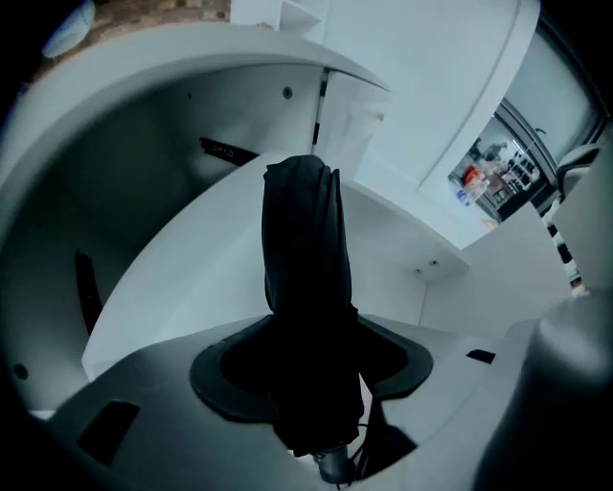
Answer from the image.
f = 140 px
Prompt: What's the z-distance of the umbrella from the camera?
Response: Approximately 92 millimeters.

